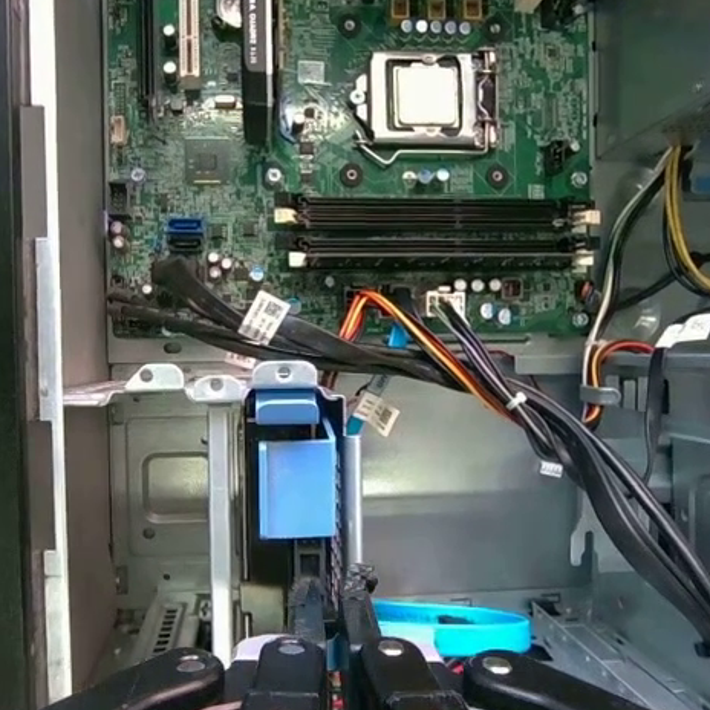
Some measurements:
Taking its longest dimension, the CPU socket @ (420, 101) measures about 7.3 centimeters.
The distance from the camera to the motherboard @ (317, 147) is 30.2 centimeters.
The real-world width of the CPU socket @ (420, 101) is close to 4.9 centimeters.
